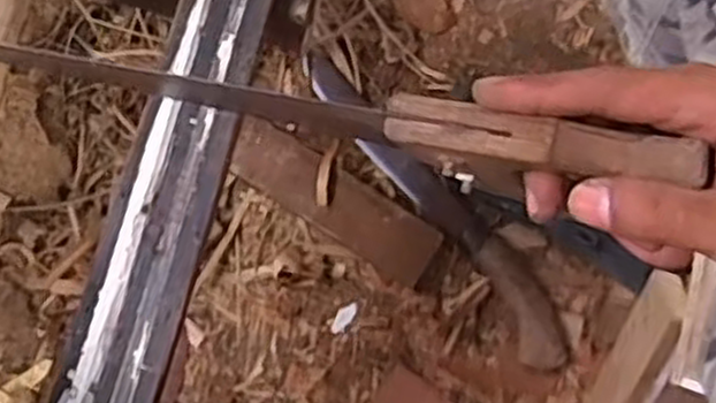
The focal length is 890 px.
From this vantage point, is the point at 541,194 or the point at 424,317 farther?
the point at 424,317

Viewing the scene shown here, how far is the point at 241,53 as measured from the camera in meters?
0.470

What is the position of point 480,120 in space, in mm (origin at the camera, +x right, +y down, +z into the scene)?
(46, -31, 344)

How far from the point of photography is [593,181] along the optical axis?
341mm

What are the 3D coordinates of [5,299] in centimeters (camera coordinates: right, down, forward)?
(-31.7, 8.9, 78.1)

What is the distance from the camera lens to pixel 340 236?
80.8cm

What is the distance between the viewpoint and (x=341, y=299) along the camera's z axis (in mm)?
831

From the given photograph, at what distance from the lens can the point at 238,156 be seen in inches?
31.54

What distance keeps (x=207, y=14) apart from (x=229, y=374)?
1.404ft

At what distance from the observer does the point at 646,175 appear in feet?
1.104

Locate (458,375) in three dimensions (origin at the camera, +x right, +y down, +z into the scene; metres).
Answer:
(0.086, 0.153, 0.827)

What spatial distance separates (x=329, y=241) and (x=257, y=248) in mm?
67

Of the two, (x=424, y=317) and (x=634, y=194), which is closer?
(x=634, y=194)

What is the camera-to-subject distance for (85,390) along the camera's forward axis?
43.5 cm

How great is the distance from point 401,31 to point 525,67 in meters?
0.122

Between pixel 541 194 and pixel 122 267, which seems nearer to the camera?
pixel 541 194

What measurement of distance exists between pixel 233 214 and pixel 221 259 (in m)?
0.043

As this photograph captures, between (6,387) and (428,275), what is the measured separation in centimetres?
38.9

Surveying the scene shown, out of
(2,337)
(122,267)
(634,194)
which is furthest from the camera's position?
(2,337)

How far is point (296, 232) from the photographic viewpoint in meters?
0.830

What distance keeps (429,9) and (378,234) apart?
0.741ft

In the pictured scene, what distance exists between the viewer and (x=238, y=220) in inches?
32.64

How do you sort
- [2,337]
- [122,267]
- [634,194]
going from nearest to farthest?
[634,194]
[122,267]
[2,337]
